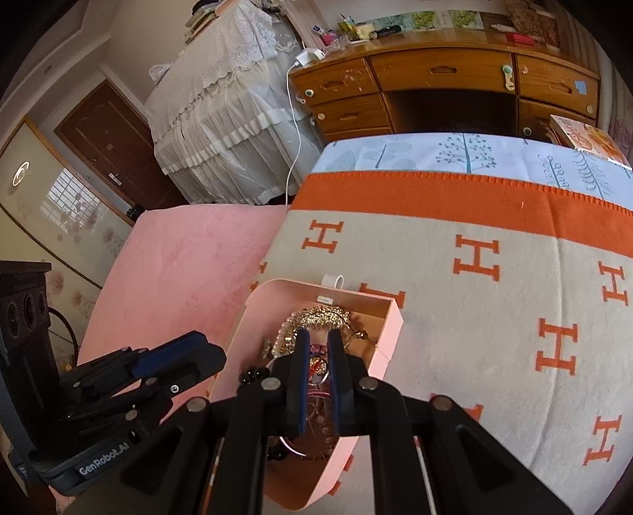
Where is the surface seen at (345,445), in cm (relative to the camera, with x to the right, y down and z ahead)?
(1.9, 12.0, 13.6)

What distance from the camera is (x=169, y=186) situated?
99.19 inches

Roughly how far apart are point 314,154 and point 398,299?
1066mm

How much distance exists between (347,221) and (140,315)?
83.5cm

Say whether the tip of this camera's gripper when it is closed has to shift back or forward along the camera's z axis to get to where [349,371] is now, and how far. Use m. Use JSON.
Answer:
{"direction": "back", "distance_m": 0.040}

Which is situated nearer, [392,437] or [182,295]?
[392,437]

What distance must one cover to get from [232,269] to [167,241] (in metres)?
0.523

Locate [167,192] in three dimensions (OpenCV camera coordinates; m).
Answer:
(-1.895, -1.012, 2.512)

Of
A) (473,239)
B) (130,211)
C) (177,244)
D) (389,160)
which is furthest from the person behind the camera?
(130,211)

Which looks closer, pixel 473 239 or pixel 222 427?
pixel 222 427

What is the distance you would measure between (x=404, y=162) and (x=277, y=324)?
0.262 metres

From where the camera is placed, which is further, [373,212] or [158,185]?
[158,185]

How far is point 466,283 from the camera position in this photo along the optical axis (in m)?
0.182

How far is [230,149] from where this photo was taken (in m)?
1.168

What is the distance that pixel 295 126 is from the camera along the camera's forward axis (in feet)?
3.140

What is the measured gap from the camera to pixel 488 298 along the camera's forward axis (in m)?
0.167

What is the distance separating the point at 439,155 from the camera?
0.879ft

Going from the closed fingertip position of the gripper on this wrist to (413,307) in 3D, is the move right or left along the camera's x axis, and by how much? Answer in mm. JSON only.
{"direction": "right", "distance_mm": 82}

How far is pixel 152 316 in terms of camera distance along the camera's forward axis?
2.139 feet

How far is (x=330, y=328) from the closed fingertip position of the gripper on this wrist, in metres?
0.082

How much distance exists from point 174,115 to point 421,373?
1838 millimetres

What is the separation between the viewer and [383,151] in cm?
32.0

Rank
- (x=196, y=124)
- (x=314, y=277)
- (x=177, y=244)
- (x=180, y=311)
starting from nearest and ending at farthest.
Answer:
(x=314, y=277)
(x=180, y=311)
(x=177, y=244)
(x=196, y=124)

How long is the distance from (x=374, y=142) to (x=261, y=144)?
909 millimetres

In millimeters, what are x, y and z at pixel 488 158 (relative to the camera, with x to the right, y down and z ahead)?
(221, -148, 229)

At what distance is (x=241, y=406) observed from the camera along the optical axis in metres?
0.067

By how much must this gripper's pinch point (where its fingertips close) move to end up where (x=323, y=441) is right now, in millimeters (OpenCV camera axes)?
(4, 96, 29)
